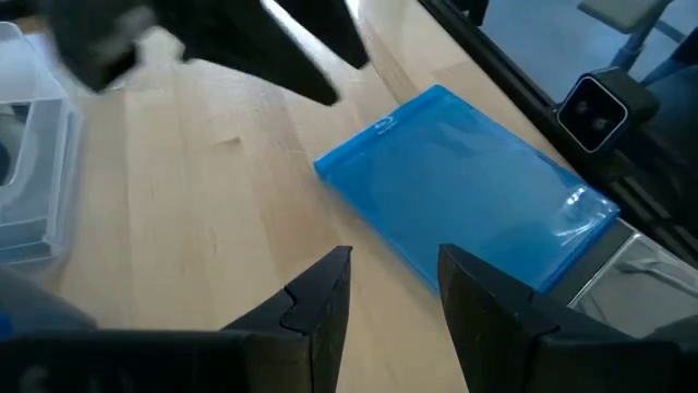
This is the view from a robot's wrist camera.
Can you tell how far point (568, 294) is from the camera?
The distance between the lens and point (568, 294) is 222 mm.

depth from camera for point (107, 219)
The photo places point (107, 219) at a depth of 267 mm.

How distant is point (107, 219) from point (397, 336)?
Point (107, 219) lies at a distance from point (397, 336) of about 231 mm.

